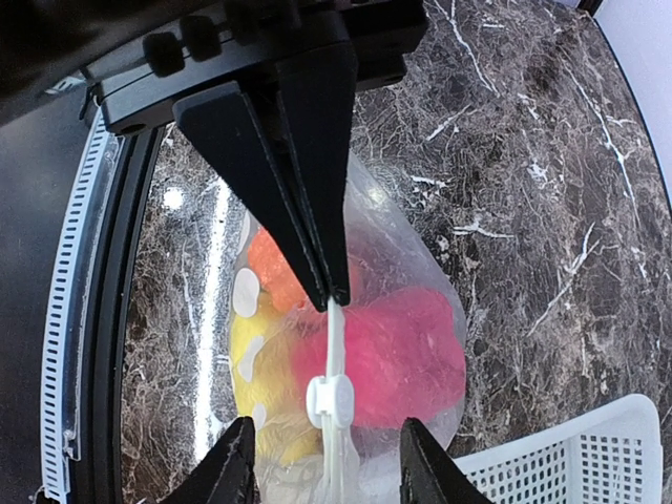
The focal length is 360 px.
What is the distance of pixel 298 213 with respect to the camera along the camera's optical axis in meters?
0.10

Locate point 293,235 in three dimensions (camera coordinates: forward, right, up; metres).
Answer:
(0.102, -0.009, 0.005)

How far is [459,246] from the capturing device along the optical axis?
35.1 cm

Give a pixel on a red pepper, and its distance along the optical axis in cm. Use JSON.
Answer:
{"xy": [404, 352], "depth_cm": 15.5}

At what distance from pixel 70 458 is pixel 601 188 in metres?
0.73

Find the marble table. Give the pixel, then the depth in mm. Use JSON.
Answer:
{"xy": [504, 158], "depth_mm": 377}

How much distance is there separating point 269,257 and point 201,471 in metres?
0.14

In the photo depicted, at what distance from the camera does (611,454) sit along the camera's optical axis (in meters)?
0.23

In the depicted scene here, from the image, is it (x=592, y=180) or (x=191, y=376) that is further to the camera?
(x=592, y=180)

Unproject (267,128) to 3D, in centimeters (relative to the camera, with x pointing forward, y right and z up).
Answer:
(8.9, -1.5, 3.2)

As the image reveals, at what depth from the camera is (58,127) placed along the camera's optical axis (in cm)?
42.1

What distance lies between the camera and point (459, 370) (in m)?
0.17

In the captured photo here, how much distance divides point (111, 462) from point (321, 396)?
1.208 feet

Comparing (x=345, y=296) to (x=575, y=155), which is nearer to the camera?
(x=345, y=296)

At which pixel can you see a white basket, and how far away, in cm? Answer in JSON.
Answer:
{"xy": [567, 457], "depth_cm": 27.9}

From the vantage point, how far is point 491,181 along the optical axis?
1.212 feet

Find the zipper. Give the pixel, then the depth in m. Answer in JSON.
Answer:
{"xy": [335, 347], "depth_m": 0.106}

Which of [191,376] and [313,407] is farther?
[191,376]

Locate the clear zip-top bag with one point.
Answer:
[412, 250]

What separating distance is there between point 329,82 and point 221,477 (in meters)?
0.09

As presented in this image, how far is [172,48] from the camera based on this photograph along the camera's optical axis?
0.246 feet

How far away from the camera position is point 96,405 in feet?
1.04
